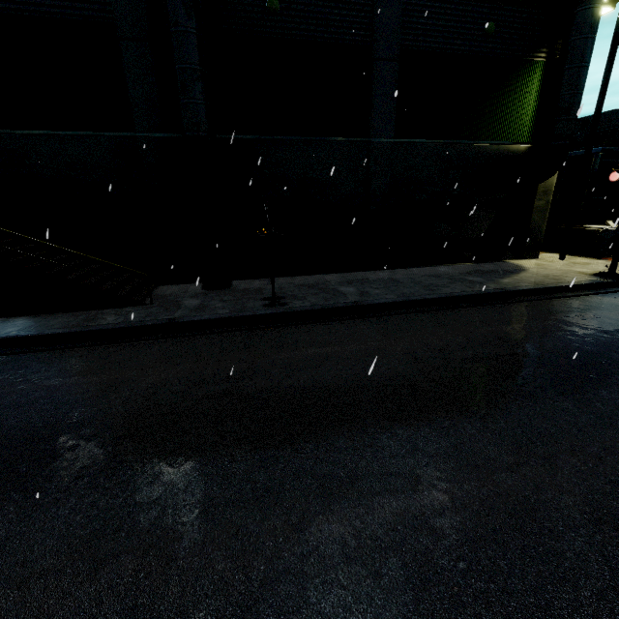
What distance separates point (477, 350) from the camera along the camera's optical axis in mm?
6629

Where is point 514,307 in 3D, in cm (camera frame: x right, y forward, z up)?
(610, 923, 7)

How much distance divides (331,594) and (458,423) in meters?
2.86

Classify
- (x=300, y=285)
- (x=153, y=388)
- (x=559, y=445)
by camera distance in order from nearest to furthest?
(x=559, y=445) < (x=153, y=388) < (x=300, y=285)

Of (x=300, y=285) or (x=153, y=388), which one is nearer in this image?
(x=153, y=388)

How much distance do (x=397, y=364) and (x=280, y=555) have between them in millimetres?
4038

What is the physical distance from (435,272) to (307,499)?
11208mm

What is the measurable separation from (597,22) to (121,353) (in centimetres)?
1827

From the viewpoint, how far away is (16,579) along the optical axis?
271cm

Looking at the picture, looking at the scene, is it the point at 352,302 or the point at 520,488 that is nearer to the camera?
the point at 520,488

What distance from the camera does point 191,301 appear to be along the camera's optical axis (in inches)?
375

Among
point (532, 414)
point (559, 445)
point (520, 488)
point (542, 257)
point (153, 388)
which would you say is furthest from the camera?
point (542, 257)

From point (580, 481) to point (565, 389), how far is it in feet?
7.14

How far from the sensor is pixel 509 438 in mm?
4184

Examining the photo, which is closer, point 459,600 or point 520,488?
point 459,600

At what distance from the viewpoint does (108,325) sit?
7.65m

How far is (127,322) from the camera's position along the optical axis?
25.6 ft

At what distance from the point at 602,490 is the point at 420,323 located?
197 inches

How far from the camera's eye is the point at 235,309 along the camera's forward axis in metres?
8.65

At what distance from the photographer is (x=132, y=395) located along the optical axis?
532 centimetres

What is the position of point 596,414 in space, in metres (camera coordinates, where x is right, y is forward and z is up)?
(4.27, 4.61, -1.56)

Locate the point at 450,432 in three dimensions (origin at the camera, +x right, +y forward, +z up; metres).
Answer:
(1.96, 4.31, -1.72)

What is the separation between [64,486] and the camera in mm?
3611
